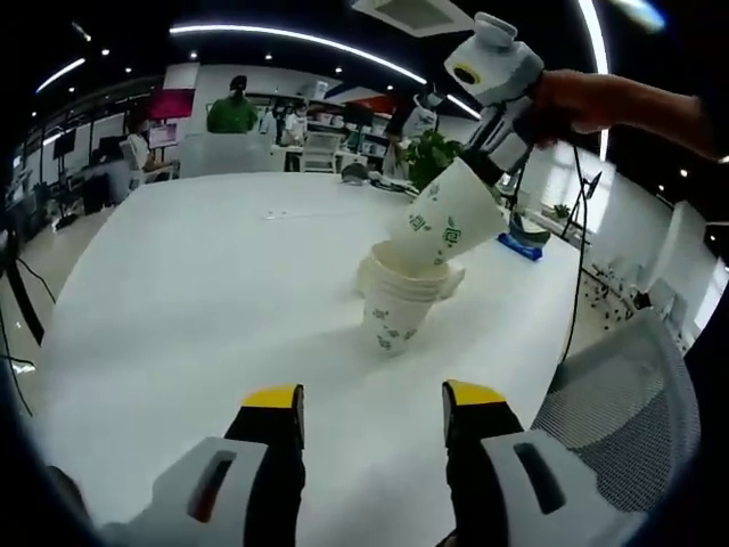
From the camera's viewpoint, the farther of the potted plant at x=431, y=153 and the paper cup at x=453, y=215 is the potted plant.
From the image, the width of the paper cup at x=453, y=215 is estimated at 2.2 in.
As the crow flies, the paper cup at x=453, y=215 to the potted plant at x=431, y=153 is 26.7 in.
